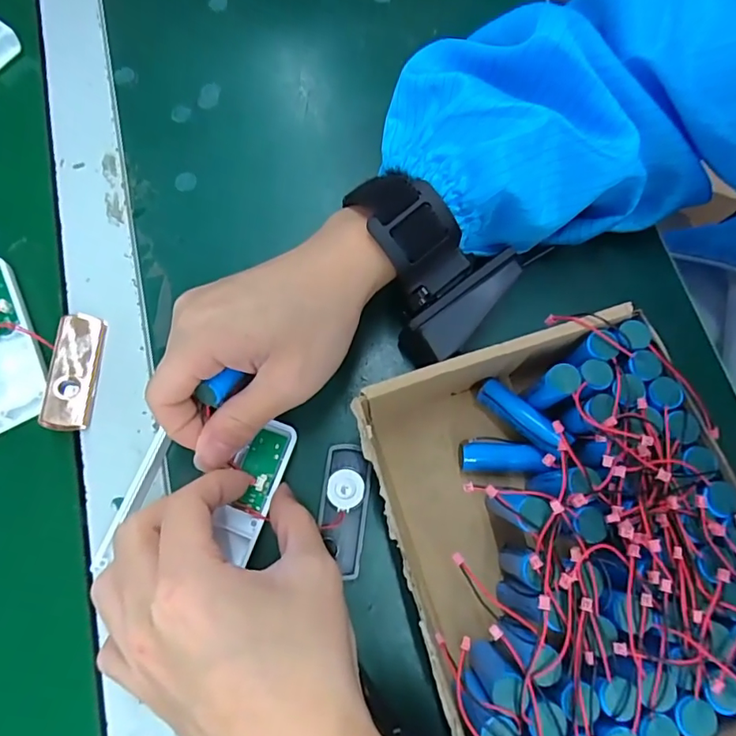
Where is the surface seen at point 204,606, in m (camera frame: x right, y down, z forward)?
(-0.054, 0.079, 0.172)

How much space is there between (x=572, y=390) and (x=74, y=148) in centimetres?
32.4

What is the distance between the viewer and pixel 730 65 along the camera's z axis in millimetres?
217

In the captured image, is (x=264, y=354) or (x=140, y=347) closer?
(x=264, y=354)

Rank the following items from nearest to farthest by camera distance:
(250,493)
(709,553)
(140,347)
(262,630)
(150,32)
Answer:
(262,630) → (709,553) → (250,493) → (140,347) → (150,32)

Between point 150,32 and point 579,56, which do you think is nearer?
point 579,56

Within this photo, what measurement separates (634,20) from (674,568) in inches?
9.33

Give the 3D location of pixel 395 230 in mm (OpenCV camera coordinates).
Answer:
(12, -62, 226)

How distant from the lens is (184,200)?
0.309 metres

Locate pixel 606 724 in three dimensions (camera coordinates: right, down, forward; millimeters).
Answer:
(86, 128, 190)

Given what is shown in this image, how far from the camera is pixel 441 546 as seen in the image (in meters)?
0.252

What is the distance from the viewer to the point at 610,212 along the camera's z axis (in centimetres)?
25.6

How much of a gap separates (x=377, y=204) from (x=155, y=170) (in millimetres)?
166

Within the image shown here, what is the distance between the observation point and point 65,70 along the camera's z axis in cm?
33.9

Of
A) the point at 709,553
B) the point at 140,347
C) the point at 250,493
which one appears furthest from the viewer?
the point at 140,347

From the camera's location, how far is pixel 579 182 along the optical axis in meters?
0.228

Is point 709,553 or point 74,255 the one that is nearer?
point 709,553

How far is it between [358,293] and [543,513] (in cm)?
12.0

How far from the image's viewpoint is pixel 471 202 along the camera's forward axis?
230 millimetres

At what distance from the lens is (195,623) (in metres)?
0.169

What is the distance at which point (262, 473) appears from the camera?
25.4cm

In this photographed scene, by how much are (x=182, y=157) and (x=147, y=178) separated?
0.083 feet
